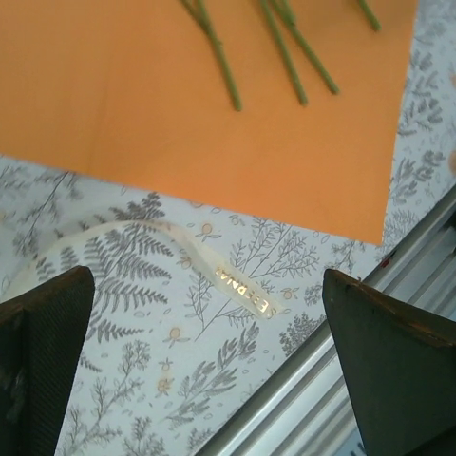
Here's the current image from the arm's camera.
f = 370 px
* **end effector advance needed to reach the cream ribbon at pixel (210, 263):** 3.8 inches.
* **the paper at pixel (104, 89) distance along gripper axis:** 7.3 inches.
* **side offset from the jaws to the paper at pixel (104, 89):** 3.1 inches to the left.
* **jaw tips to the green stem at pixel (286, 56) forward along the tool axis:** 10.0 inches.
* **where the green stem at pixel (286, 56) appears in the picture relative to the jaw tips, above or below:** Above.
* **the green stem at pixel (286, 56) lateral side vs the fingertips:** Right.
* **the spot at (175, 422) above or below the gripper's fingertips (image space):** Below.
